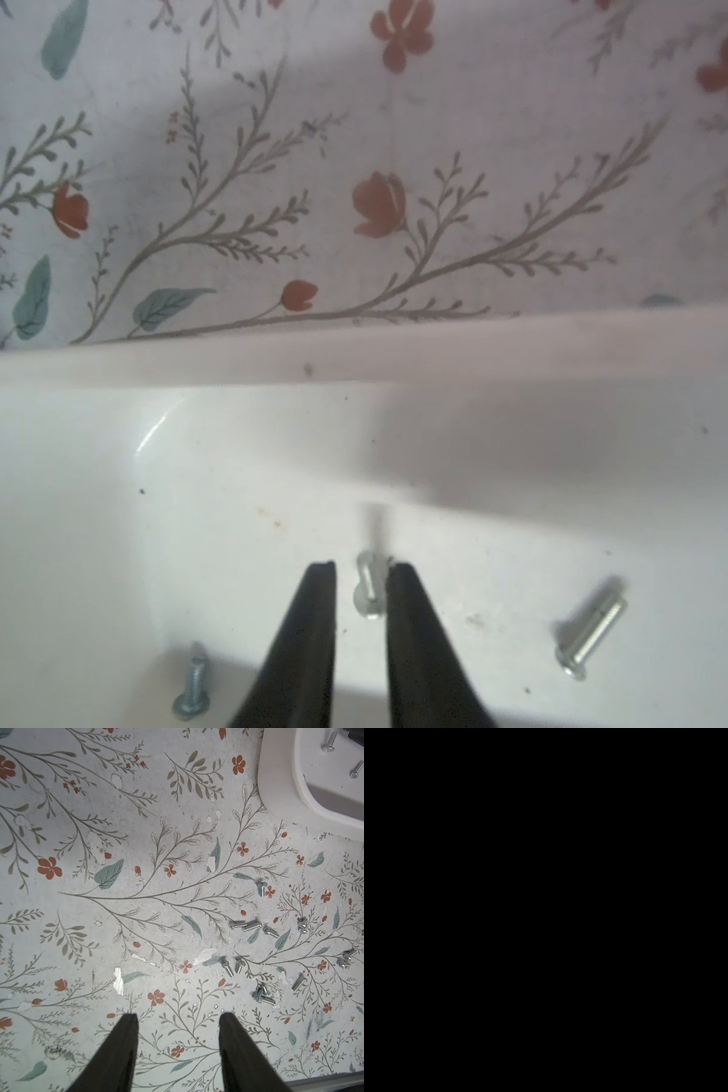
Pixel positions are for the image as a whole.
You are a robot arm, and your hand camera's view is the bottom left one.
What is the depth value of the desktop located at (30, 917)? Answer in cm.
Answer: 18.1 cm.
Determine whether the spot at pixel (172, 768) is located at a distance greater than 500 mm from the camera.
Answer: Nope.
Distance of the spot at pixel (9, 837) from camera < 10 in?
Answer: Yep.
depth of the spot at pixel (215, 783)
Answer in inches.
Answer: 8.1 in.
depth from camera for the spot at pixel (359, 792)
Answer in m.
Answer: 0.249 m.
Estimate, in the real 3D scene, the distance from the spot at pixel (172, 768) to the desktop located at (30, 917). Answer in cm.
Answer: 18.0 cm.
